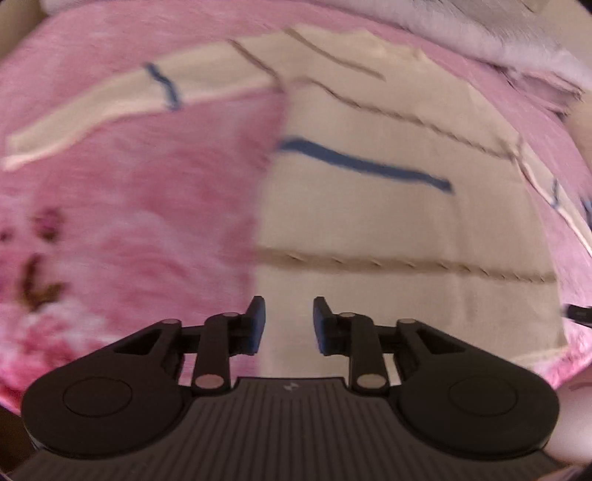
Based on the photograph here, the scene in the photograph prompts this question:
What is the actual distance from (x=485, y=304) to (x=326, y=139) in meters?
0.264

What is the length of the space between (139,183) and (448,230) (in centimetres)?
33.8

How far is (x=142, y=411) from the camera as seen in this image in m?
0.046

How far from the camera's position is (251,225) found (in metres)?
0.244

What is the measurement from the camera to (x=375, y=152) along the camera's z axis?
304 mm

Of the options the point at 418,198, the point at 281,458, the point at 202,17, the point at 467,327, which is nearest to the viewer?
the point at 281,458

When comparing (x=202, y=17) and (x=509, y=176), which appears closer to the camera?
(x=509, y=176)

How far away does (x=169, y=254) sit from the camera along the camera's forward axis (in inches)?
8.71

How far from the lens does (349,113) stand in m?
0.329

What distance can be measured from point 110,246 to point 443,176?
0.389 metres

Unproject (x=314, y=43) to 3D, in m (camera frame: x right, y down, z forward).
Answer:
(0.045, -0.351, 0.411)

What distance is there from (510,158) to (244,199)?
50.6 cm

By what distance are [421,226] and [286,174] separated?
15.3 cm

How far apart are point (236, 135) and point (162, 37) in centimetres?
32.1

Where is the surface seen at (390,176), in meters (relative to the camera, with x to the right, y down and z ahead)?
(0.114, -0.067, 0.291)

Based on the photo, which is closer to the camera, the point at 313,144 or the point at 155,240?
the point at 155,240

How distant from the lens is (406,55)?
464 millimetres

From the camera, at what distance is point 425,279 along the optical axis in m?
0.244

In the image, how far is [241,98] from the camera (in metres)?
0.320

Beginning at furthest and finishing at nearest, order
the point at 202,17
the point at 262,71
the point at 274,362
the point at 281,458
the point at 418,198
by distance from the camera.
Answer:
the point at 202,17 → the point at 262,71 → the point at 418,198 → the point at 274,362 → the point at 281,458

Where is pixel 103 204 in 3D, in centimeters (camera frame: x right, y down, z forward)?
(-18.6, -3.2, 22.8)

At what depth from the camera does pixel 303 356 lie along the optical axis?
201mm
